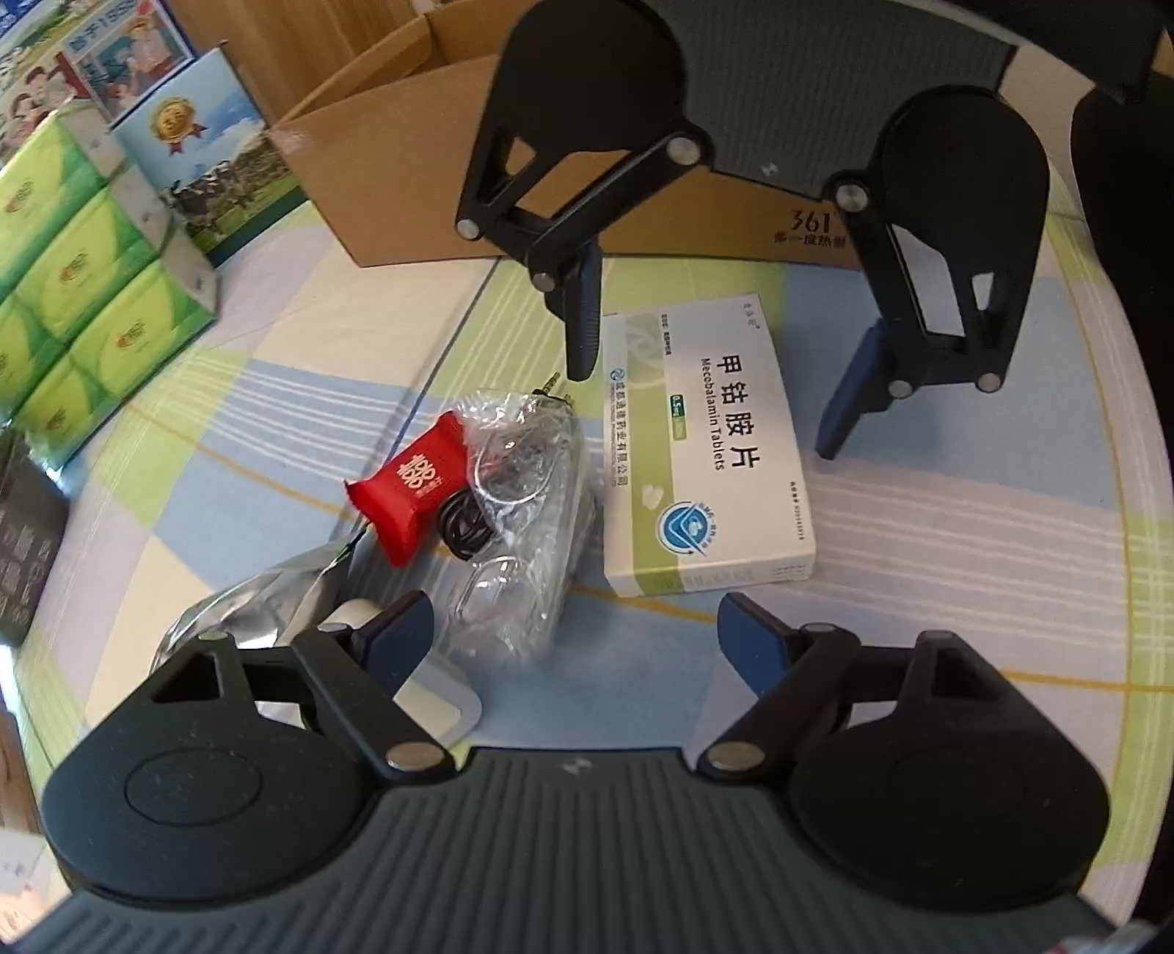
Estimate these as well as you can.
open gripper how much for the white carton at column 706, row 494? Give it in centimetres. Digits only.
6.8
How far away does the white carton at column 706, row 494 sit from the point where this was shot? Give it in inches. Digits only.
7.1
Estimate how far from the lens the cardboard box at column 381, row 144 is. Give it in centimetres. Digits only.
24.6
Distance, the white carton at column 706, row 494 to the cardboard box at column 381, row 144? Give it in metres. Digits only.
0.247
